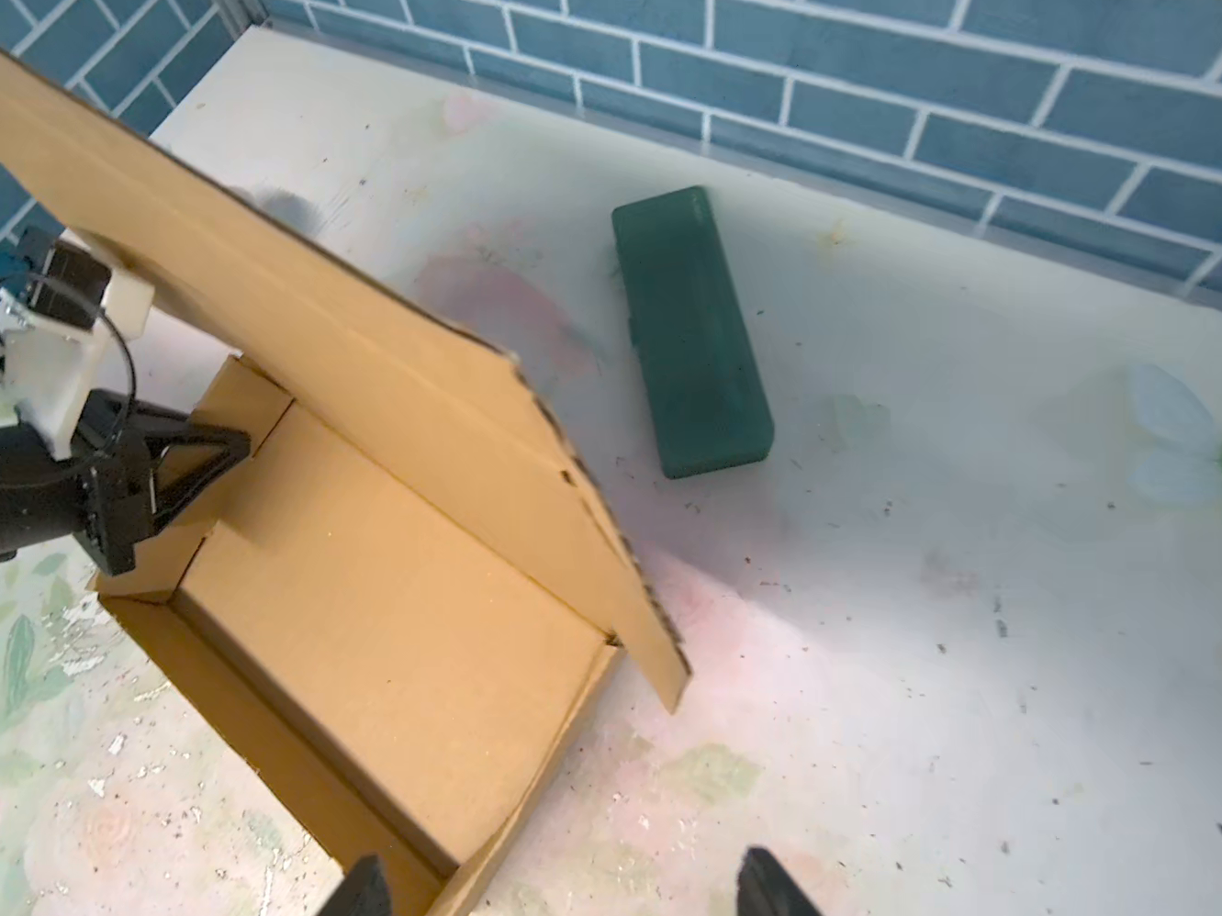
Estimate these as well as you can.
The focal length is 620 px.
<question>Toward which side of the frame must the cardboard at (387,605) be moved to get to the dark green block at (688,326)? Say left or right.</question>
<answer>Right</answer>
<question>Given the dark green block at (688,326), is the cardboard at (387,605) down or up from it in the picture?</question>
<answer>Down</answer>
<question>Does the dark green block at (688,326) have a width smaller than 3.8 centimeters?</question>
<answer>No</answer>
